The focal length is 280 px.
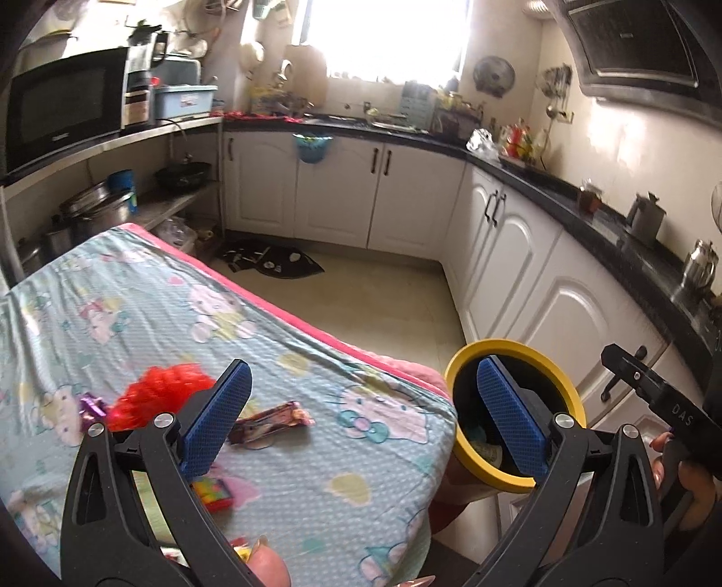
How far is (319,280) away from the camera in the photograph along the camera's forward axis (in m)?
1.42

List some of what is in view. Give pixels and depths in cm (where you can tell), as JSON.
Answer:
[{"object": "wrapper", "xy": [270, 422], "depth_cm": 22.4}, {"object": "purple scrap", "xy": [91, 405]}, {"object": "table", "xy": [316, 497], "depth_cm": 18.2}, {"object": "yellow-rimmed bin", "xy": [514, 350], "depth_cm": 43.4}, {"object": "bright packet", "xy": [212, 492], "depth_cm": 14.5}]

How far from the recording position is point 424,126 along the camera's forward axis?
5.082ft

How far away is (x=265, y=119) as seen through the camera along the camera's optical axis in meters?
1.14

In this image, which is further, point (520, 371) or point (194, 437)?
point (520, 371)

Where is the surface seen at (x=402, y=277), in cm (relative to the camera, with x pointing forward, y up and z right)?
(153.4, 5.3, 23.1)

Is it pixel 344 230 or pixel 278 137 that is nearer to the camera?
pixel 278 137

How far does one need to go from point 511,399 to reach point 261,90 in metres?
2.00

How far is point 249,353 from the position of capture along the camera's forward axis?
0.965 ft

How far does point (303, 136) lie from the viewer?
3.578 feet

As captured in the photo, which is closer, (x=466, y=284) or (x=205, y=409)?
(x=205, y=409)

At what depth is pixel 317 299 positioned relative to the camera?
129.3 cm

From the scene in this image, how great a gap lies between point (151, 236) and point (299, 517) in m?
0.58

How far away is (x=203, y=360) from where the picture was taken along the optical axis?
10.57 inches

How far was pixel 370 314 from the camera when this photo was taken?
4.150 feet

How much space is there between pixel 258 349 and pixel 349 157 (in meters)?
1.18

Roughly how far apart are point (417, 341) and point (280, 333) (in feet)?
3.02

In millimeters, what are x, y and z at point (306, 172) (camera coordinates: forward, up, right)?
(1303, 581, -276)
